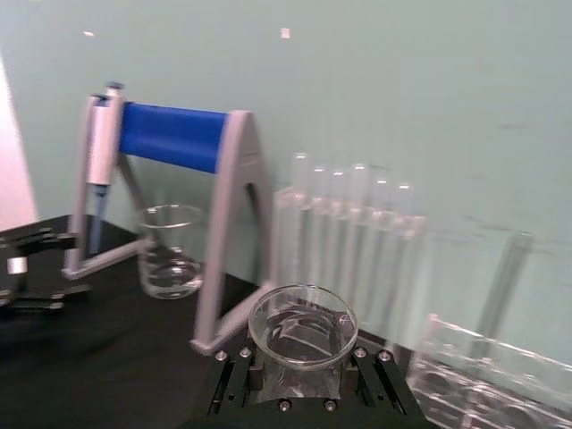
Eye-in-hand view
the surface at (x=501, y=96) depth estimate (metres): 0.310
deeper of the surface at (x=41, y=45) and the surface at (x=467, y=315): surface at (x=41, y=45)
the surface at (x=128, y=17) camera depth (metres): 0.551
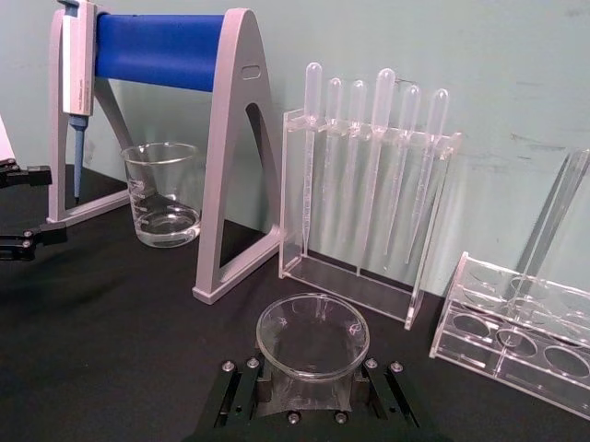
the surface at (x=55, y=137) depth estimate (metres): 0.454
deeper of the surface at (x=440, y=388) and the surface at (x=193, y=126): surface at (x=193, y=126)
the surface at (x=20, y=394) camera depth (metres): 0.274
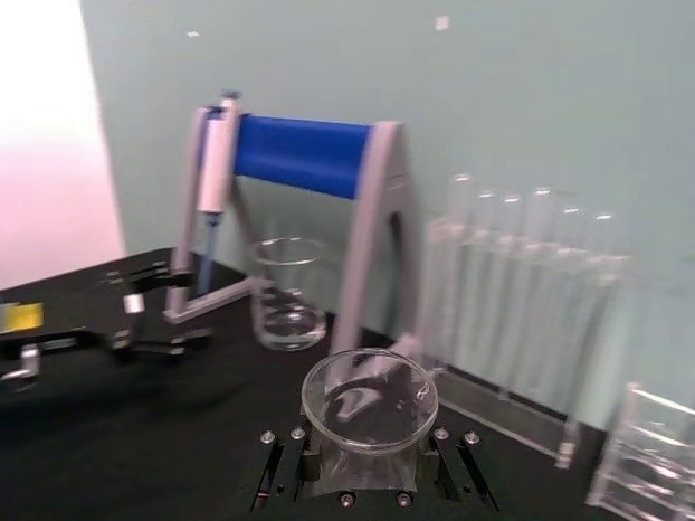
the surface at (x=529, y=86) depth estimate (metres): 0.375
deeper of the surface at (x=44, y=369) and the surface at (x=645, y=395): surface at (x=44, y=369)
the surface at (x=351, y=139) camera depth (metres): 0.401
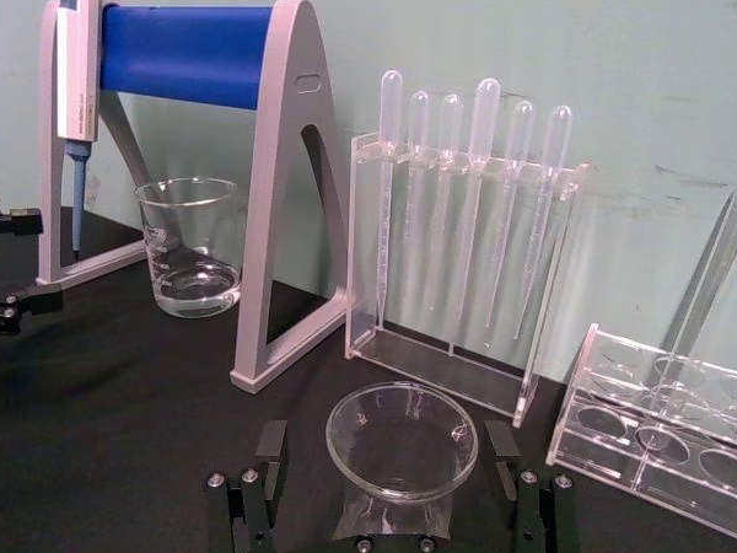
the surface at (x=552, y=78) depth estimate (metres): 0.323
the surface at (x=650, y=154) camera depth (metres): 0.309
